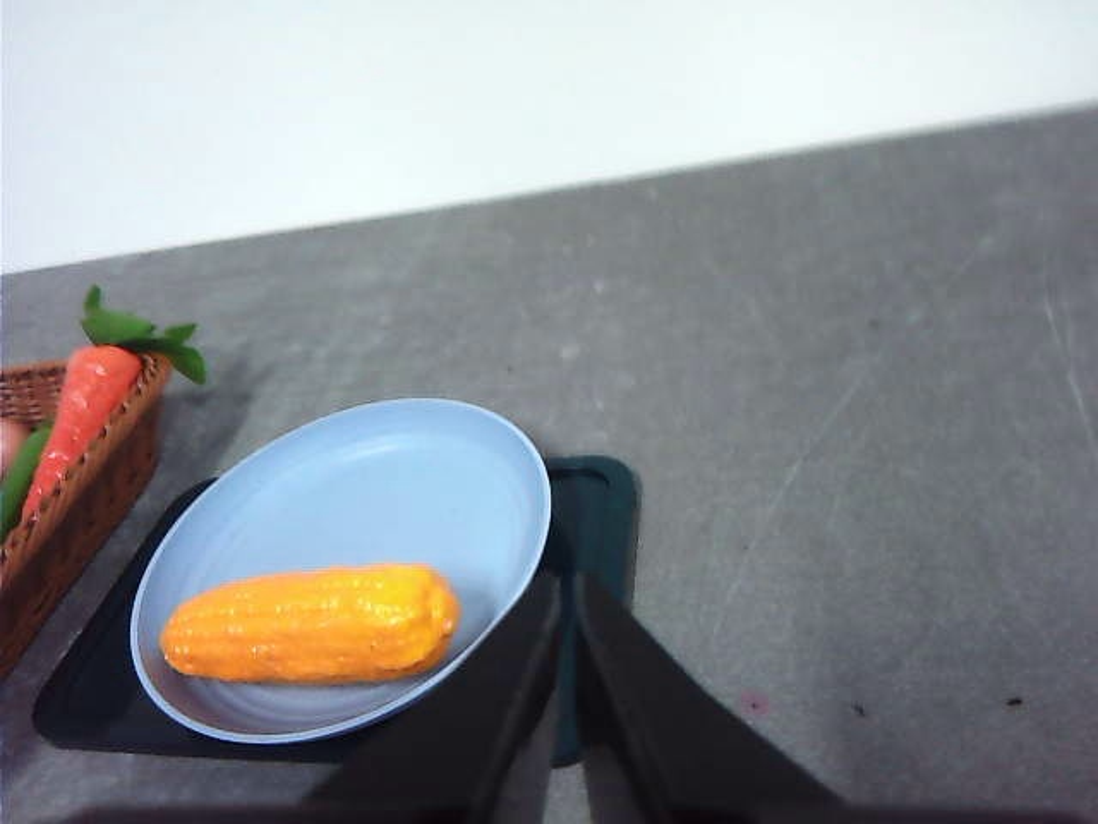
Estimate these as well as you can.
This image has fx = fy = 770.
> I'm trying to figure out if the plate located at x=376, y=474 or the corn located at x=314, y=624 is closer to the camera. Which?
the corn
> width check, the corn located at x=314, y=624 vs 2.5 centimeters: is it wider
yes
